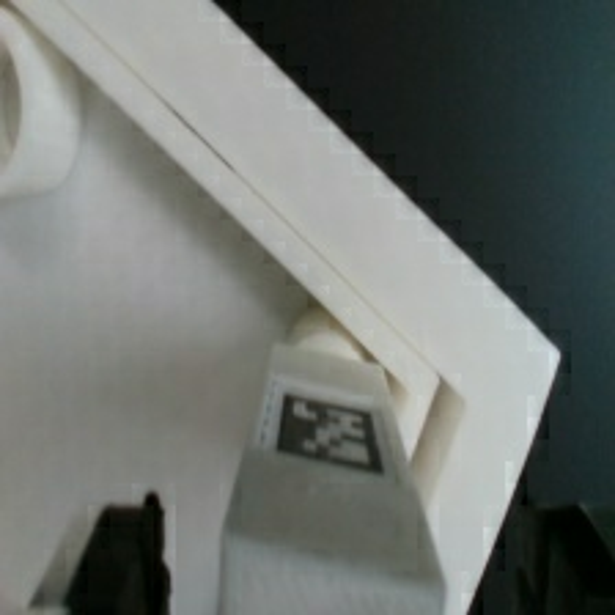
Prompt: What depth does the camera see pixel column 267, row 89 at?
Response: Approx. 0.117 m

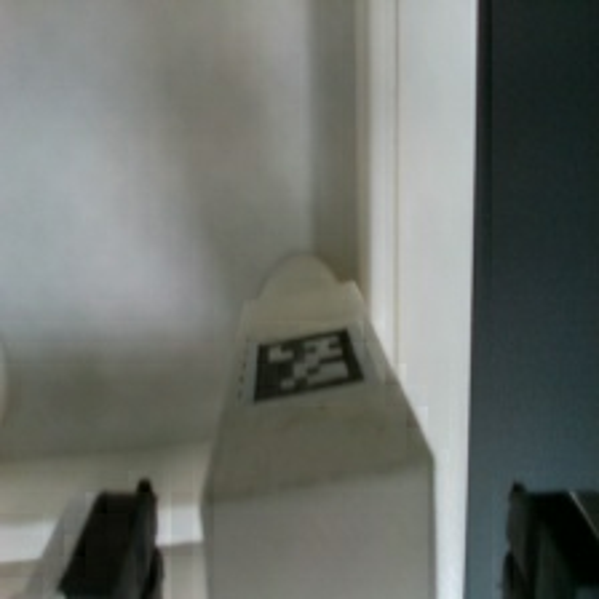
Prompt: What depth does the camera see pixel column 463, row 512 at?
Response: Approx. 0.123 m

